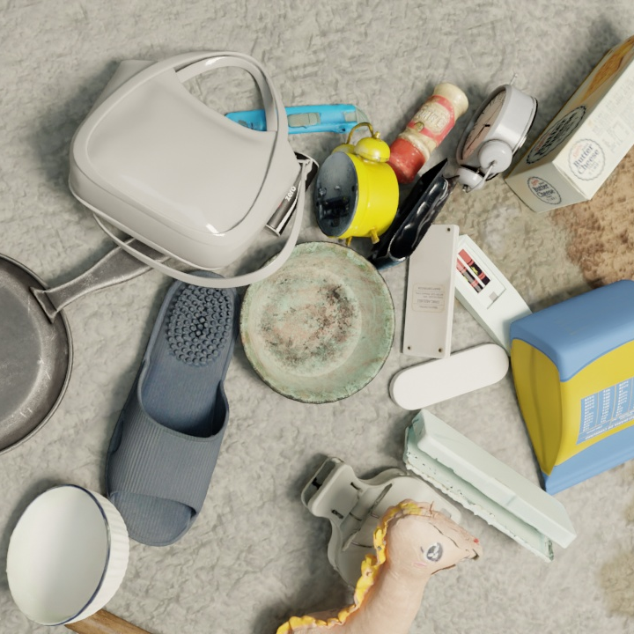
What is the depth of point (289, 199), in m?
0.774
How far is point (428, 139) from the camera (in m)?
0.800
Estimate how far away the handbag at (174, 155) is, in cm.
73.9
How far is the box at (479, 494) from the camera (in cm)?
83.5
